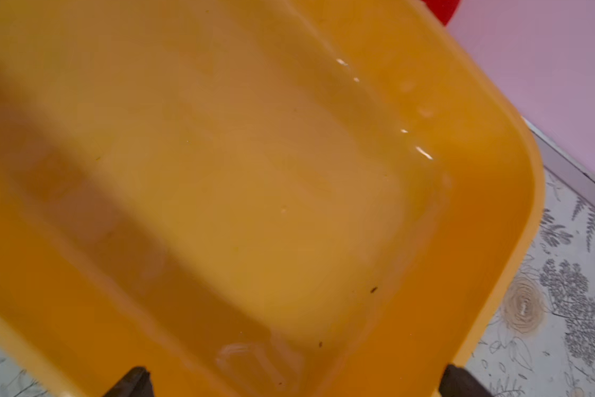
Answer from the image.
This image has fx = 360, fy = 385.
Operator: how much sideways and how much vertical for the gripper to target the yellow bin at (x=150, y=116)
[centimetres] Answer in a sentence.
Robot: The offset is 9.6 centimetres to the left and 1.7 centimetres up.
Operator: What is the remaining forward travel for the fingers to reach the yellow bin, in centimetres? Tell me briefly.
Robot: 15.4 centimetres more.
